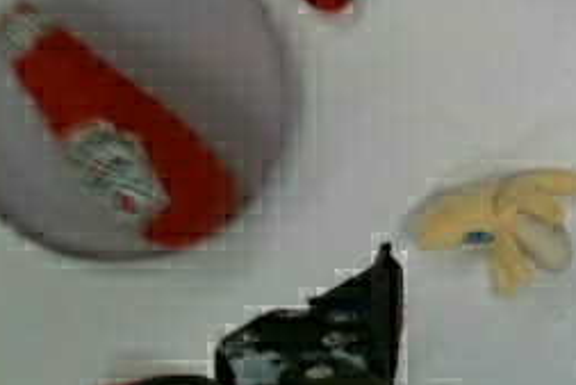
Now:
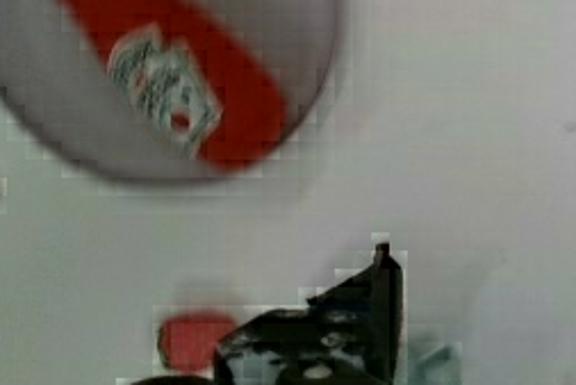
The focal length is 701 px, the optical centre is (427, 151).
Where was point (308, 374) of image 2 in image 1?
on the gripper
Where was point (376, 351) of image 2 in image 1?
on the gripper
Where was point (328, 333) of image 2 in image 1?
on the gripper
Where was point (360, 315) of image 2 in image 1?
on the gripper
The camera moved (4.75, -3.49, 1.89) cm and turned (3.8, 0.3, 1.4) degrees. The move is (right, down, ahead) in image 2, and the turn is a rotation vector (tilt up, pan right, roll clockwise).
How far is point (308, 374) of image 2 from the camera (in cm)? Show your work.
In image 1: it moves with the camera, so can't triangulate
Depth by eye ~ 10.0 cm
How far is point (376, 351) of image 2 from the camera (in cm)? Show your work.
In image 1: it moves with the camera, so can't triangulate
Depth by eye ~ 11.3 cm
